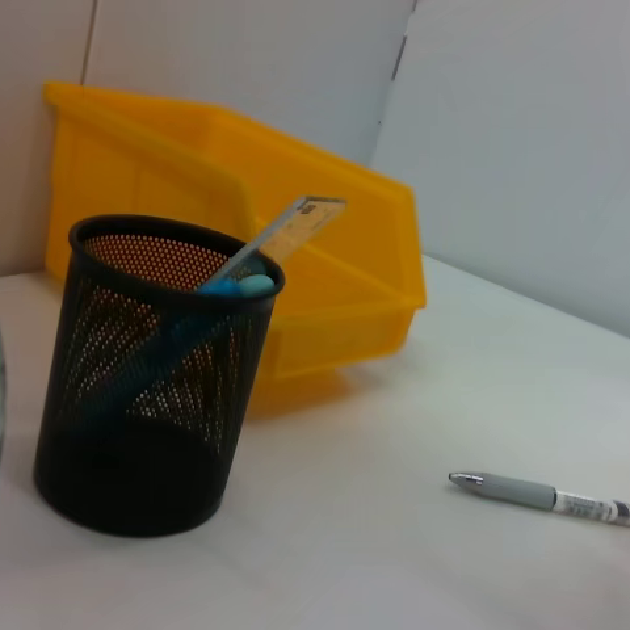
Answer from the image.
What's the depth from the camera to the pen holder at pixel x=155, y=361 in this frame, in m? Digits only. 0.285
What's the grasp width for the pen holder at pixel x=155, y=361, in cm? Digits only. 7.5
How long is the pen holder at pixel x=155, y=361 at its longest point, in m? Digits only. 0.130
